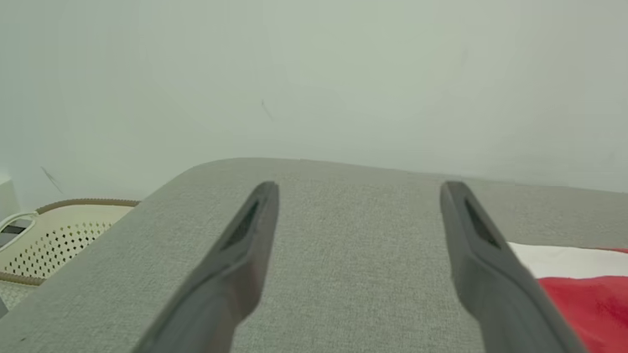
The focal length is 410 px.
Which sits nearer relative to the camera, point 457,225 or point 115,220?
point 457,225

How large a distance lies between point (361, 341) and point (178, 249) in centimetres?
18.4

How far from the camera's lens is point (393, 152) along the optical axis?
66.1 centimetres

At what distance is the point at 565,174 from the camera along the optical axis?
61.7cm

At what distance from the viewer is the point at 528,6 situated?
53.7cm

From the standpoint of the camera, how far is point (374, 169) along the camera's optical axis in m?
0.514

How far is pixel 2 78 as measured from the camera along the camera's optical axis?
761mm

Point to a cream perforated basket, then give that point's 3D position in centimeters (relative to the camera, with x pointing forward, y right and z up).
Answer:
(48, 241), at (79.5, -49.1, -11.9)

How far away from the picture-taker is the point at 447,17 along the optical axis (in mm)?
566

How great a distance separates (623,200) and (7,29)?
0.972 meters

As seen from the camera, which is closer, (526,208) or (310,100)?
(526,208)

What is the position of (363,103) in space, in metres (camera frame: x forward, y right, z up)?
(0.641, 0.077, 0.116)

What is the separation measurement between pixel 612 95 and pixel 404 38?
0.321 m

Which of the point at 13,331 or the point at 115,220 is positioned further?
the point at 115,220

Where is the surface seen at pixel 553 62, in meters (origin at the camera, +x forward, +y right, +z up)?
(0.558, 0.348, 0.166)

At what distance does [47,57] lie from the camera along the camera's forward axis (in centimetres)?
72.8

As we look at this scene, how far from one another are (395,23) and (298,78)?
0.566 feet

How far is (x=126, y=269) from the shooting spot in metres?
0.351
